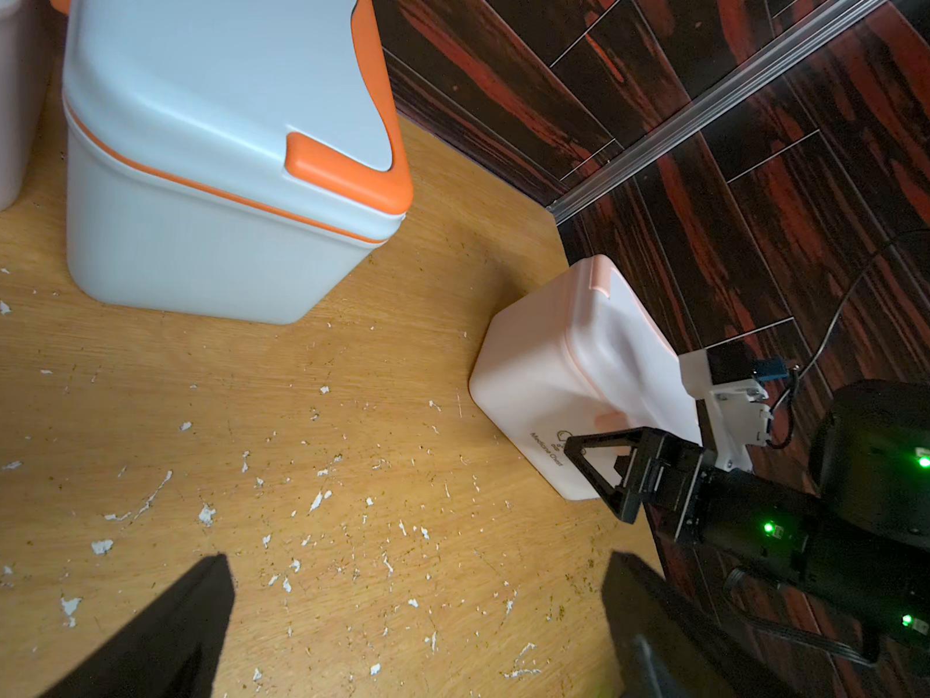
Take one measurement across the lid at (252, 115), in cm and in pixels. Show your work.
Physical size ≈ 15.4 cm
Opposite edges: (72, 115), (396, 115)
Size in pixels = 396 - 72 = 324 px
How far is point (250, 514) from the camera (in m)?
0.255
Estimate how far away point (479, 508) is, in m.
0.391
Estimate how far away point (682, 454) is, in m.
0.269
